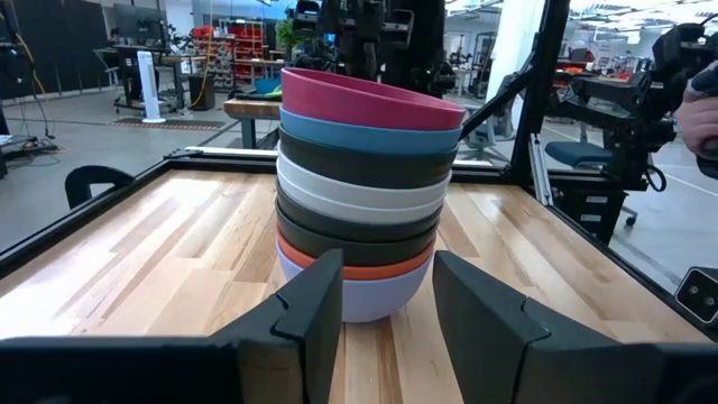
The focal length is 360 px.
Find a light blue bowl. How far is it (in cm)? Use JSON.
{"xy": [360, 138], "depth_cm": 22.2}
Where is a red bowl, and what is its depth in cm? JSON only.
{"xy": [325, 95], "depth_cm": 21.7}
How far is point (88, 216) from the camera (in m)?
0.514
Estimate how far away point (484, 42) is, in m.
4.561
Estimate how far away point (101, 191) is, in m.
0.597
